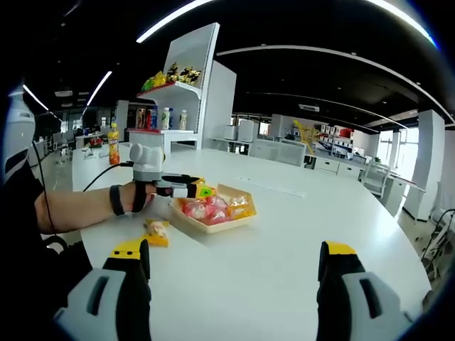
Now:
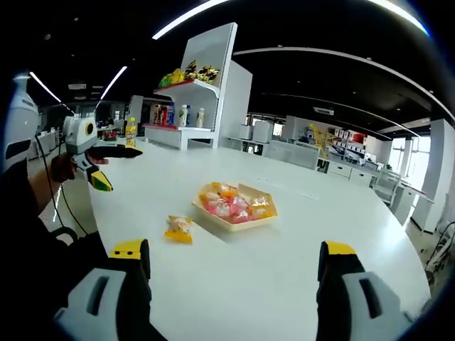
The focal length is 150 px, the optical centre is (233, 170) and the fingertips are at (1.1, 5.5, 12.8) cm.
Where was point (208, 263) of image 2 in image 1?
[184, 265]
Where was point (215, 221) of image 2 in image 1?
[192, 223]
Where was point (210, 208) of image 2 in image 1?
[186, 210]
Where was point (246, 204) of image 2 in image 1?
[224, 205]
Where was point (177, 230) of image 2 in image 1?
[153, 234]
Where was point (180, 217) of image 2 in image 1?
[156, 221]
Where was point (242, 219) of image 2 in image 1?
[219, 220]
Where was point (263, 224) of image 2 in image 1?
[241, 224]
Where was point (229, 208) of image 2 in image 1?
[205, 209]
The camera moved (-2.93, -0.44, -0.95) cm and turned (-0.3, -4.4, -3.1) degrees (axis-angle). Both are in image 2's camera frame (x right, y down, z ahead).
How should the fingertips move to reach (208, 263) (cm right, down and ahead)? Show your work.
Same point in image 1: (184, 265)
Lens distortion: too large to triangulate
Depth by eye: about 20.3 cm
Right of the camera: about -4.0 cm
Down from the camera: about 14.7 cm
Offset = (right, down, depth) - fingertips = (-4.0, 14.7, 20.3) - (1.1, 5.5, 12.8) = (-5.1, 9.2, 7.5) cm
Between the fingers? no
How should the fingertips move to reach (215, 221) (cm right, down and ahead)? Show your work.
Same point in image 1: (192, 223)
Lens distortion: too large to triangulate
Depth by eye: about 29.2 cm
Right of the camera: about -3.7 cm
Down from the camera: about 10.3 cm
Offset = (right, down, depth) - fingertips = (-3.7, 10.3, 29.2) - (1.1, 5.5, 12.8) = (-4.8, 4.8, 16.4) cm
Between the fingers? no
